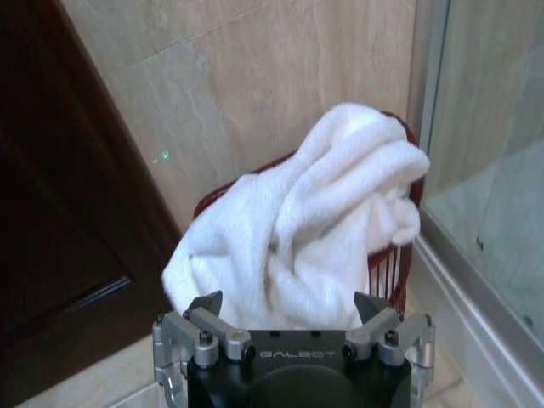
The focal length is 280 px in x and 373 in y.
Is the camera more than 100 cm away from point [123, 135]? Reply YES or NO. NO
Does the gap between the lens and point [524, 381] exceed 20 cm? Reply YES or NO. YES
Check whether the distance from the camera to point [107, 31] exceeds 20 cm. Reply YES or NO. YES
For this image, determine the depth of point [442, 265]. 61.3 cm
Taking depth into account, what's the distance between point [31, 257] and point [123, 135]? 40.2 cm
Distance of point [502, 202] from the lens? 44.7 cm
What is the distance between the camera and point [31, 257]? 61.0 cm
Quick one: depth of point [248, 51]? 42.8 cm
